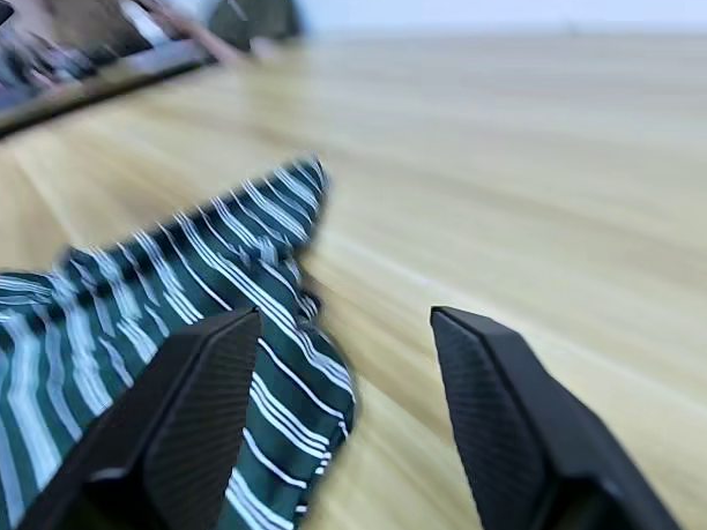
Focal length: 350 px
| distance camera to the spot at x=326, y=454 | 0.163 m |
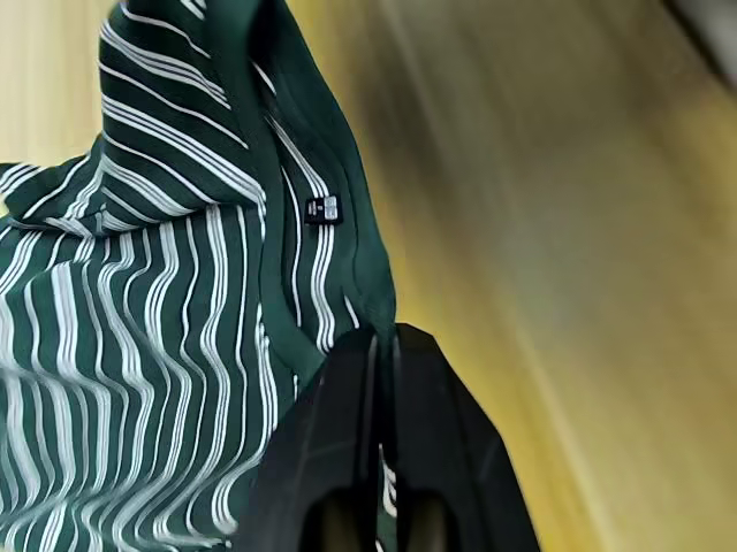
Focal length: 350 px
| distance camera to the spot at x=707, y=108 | 0.133 m |
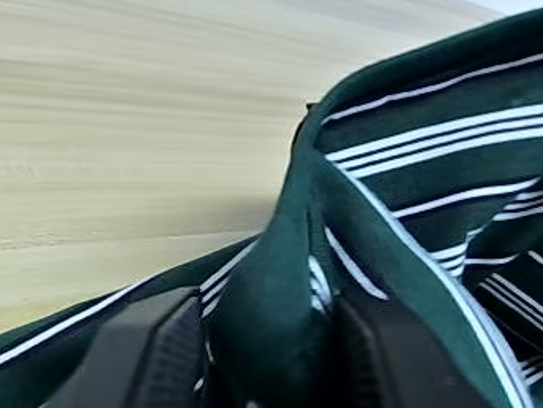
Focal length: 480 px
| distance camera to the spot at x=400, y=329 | 0.074 m |
